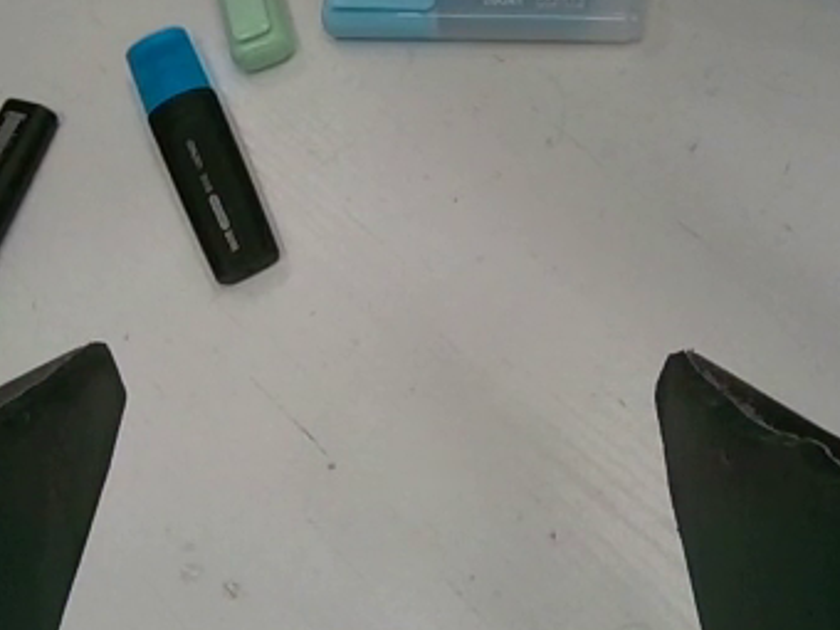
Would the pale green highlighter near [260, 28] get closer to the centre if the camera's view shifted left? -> yes
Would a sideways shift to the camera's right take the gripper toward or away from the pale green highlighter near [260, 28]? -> away from
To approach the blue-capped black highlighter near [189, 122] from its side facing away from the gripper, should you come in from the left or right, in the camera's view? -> left
